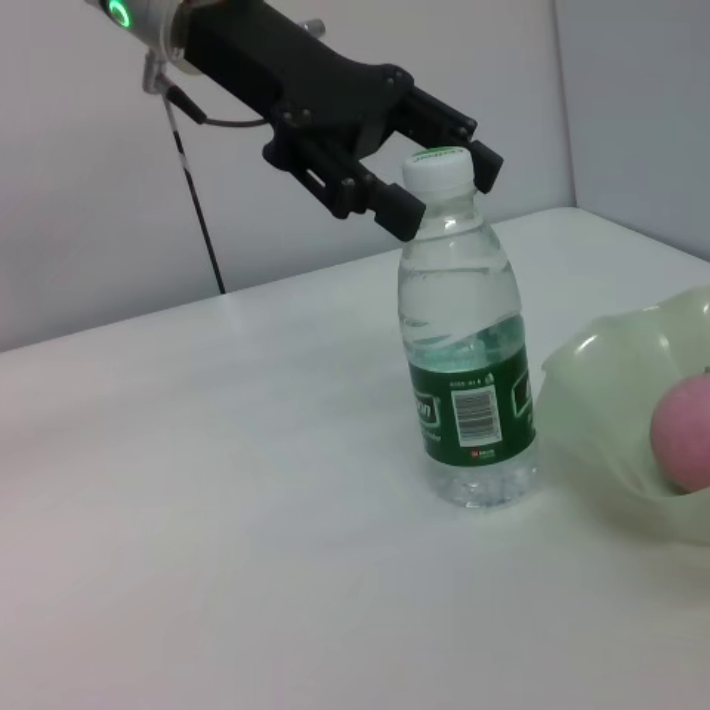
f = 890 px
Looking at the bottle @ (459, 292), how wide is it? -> 58 mm
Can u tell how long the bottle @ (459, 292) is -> 180 mm
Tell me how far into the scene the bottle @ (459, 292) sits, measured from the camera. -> 411 mm
